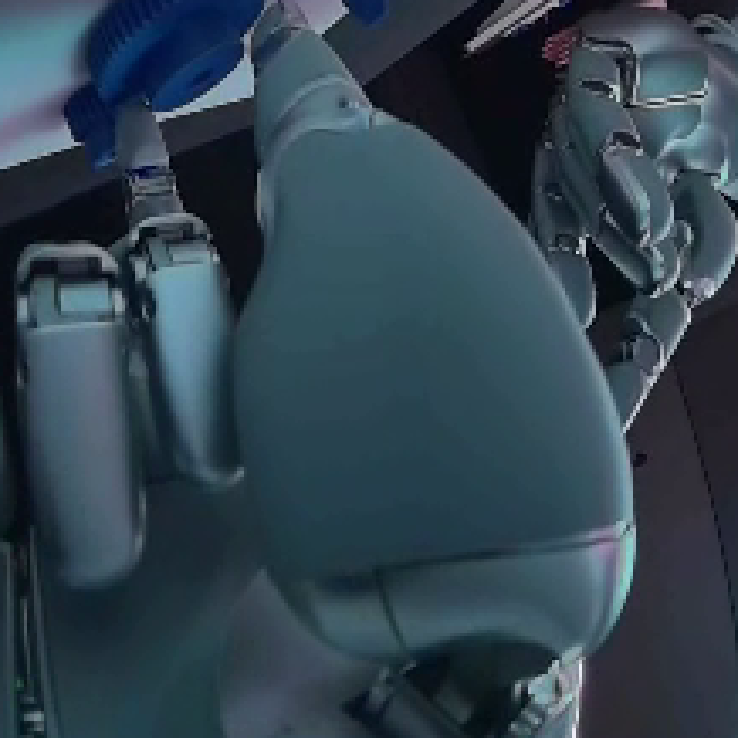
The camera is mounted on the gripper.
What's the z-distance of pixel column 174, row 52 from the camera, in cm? about 10.0 cm
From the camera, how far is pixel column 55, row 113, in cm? about 11.9 cm
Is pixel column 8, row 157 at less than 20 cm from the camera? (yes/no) yes
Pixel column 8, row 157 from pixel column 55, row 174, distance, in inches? about 3.0 in
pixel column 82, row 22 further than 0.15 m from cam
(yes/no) no
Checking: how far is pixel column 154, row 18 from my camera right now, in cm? about 8.8 cm
